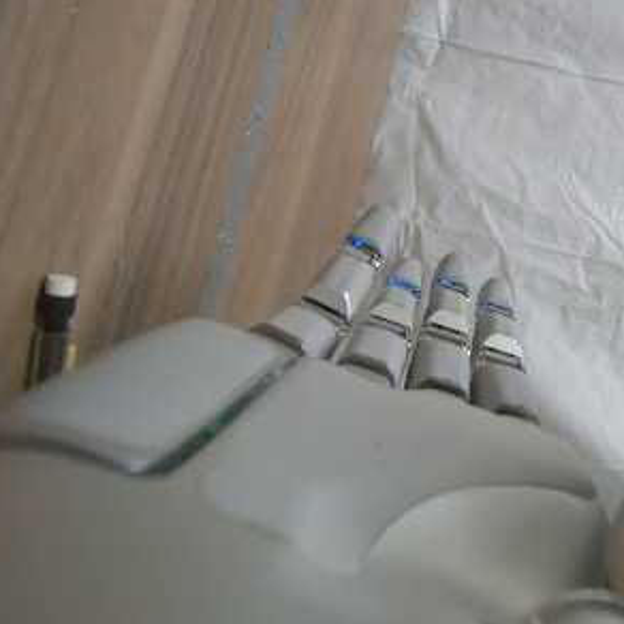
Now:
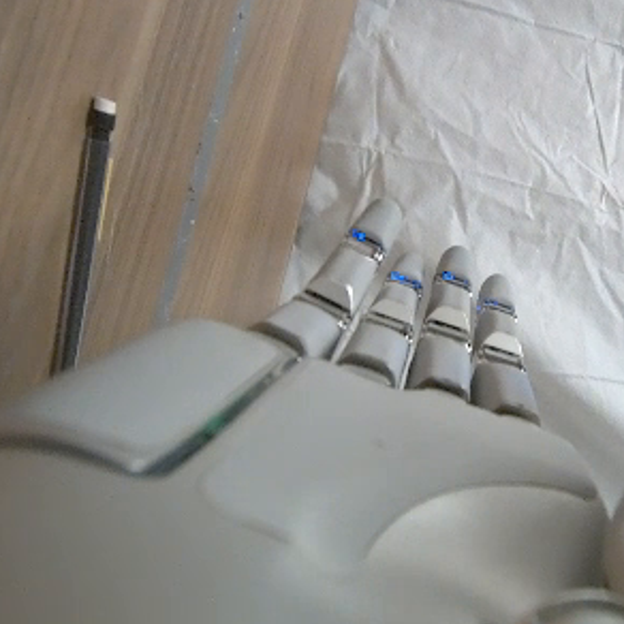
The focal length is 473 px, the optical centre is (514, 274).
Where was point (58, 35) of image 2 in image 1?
out of view
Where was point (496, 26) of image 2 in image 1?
[542, 81]
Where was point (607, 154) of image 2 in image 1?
out of view
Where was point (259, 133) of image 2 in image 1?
[283, 233]
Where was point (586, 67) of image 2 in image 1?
out of view
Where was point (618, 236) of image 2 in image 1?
out of view
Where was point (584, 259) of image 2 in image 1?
out of view
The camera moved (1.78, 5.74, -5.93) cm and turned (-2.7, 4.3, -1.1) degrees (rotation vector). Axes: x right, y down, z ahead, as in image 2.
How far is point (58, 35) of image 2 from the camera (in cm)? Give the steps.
Same point in image 1: out of view, so can't triangulate
Depth ≈ 16.7 cm
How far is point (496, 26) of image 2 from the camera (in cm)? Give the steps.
Same point in image 1: (542, 81)
Lens distortion: small, but non-square pixels can throw off triangulation
Depth ≈ 59.4 cm
